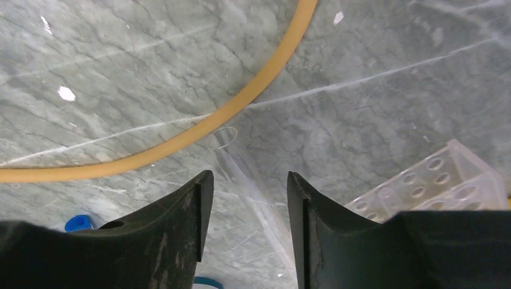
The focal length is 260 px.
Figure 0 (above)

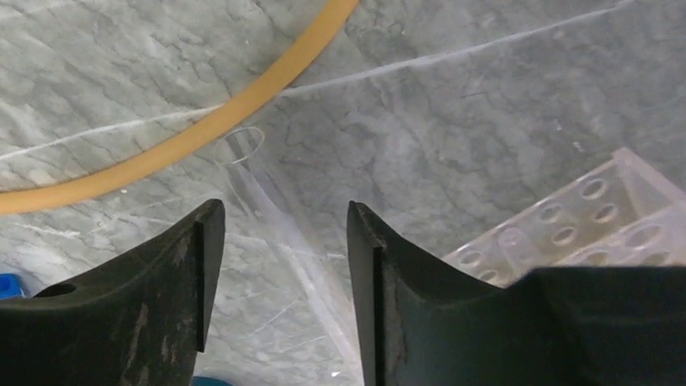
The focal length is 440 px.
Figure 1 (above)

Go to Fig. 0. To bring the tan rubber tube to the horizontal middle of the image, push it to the right.
